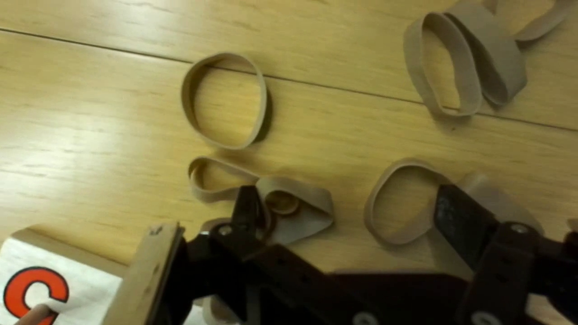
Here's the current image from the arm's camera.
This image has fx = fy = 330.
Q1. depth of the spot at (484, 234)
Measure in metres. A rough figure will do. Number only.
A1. 0.12

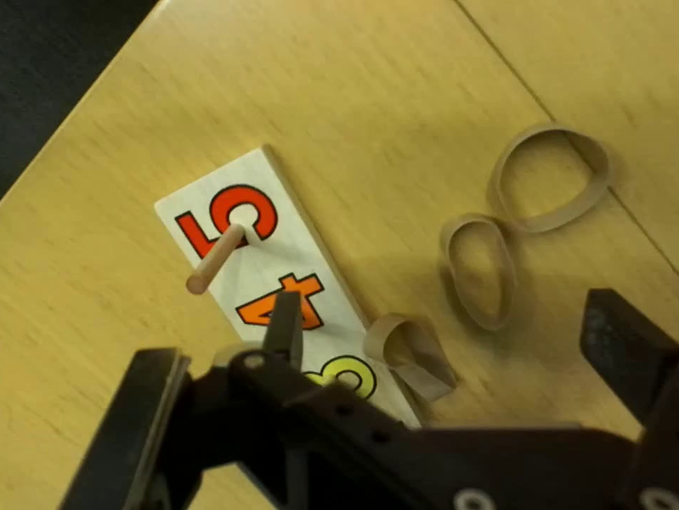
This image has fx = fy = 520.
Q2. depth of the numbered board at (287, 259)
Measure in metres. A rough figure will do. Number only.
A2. 0.22

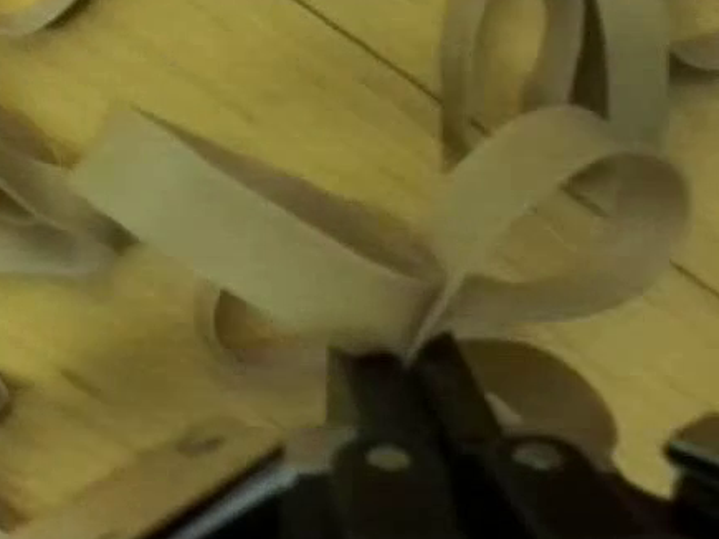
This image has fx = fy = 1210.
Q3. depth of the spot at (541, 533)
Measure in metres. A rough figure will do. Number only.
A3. 0.11

